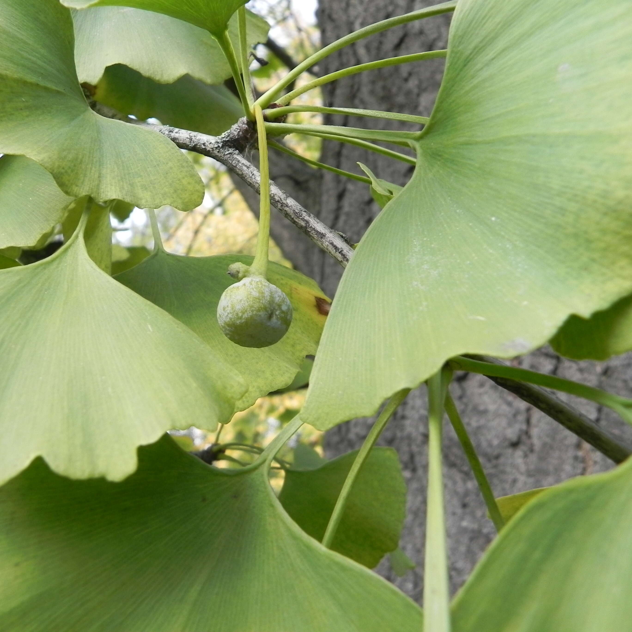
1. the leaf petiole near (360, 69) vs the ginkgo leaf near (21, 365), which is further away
The leaf petiole.
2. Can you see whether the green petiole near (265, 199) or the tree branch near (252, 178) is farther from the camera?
The tree branch.
